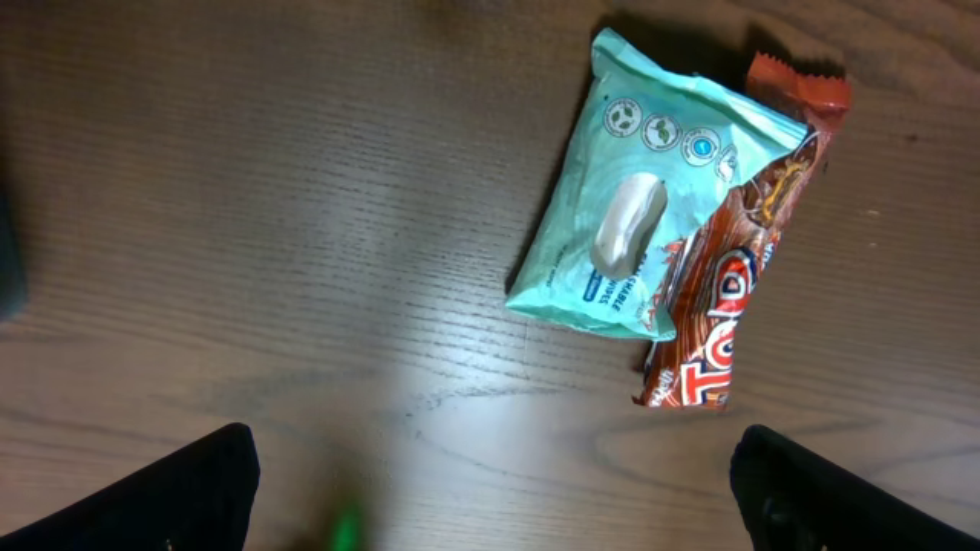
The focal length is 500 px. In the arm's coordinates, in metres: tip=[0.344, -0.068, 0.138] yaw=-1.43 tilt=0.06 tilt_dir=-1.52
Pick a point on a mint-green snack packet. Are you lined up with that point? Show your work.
Mint-green snack packet: at (643, 193)
Spot straight below the gripper: (471, 206)
Error right in the picture ≈ 0.064 m
Error up in the picture ≈ 0.018 m
Picture right, in the arm's axes = (cos(yaw), sin(yaw)) = (cos(-1.43), sin(-1.43)) = (0.140, -0.990)
Picture up, in the arm's axes = (-sin(yaw), cos(yaw)) = (0.990, 0.140)
Move = error right × picture right + error up × picture up = 0.064 × (0.140, -0.990) + 0.018 × (0.990, 0.140) = (0.027, -0.061) m
New position = tip + move = (0.344, -0.068) + (0.027, -0.061) = (0.371, -0.129) m
Length of the move = √(0.027² + (-0.061)²) = 0.067 m
Lined up (within 0.02 m)? 0.067 ≥ 0.02, so no
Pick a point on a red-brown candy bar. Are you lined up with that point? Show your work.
Red-brown candy bar: at (735, 306)
Spot straight below the gripper: (471, 206)
Error right in the picture ≈ 0.115 m
Error up in the picture ≈ -0.036 m
Picture right, in the arm's axes = (cos(yaw), sin(yaw)) = (cos(-1.43), sin(-1.43)) = (0.140, -0.990)
Picture up, in the arm's axes = (-sin(yaw), cos(yaw)) = (0.990, 0.140)
Move = error right × picture right + error up × picture up = 0.115 × (0.140, -0.990) + (-0.036) × (0.990, 0.140) = (-0.020, -0.119) m
New position = tip + move = (0.344, -0.068) + (-0.020, -0.119) = (0.324, -0.187) m
Length of the move = √((-0.020)² + (-0.119)²) = 0.121 m
Lined up (within 0.02 m)? 0.121 ≥ 0.02, so no
